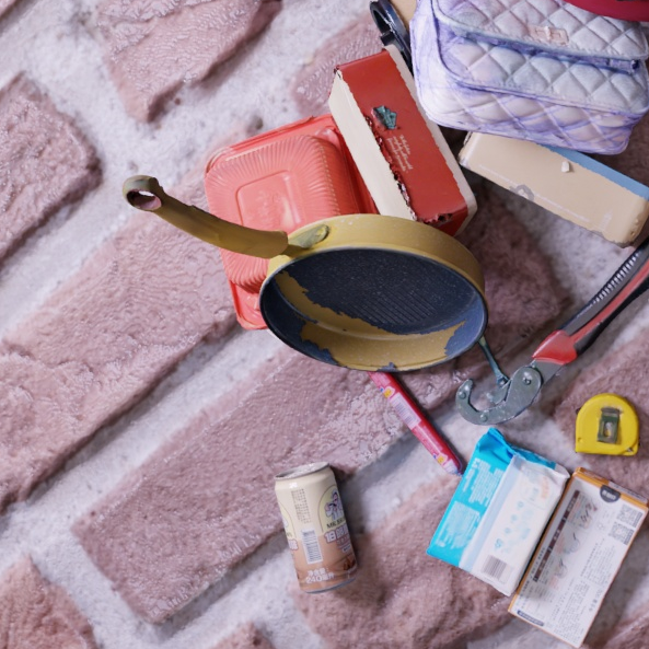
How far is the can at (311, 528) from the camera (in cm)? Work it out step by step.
Edge pixels: (300, 466), (332, 589)
Physical span ≈ 12.3 cm
Span in pixels = √((332 − 300)² + (589 − 466)²) = 127 px
Focal length ≈ 1000 px
Distance from the camera = focal length × physical span / span in pixels = 1000 × 12.3 / 127 = 96.9 cm
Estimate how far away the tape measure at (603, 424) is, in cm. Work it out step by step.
Edge pixels: (575, 424), (639, 424)
Physical span ≈ 5.8 cm
Span in pixels = 639 − 575 = 64 px
Distance from the camera = focal length × physical span / span in pixels = 1000 × 5.8 / 64 = 90.6 cm
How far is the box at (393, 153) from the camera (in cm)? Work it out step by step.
Edge pixels: (361, 58), (450, 234)
Physical span ≈ 17.4 cm
Span in pixels = √((450 − 361)² + (234 − 58)²) = 197 px
Distance from the camera = focal length × physical span / span in pixels = 1000 × 17.4 / 197 = 88.3 cm
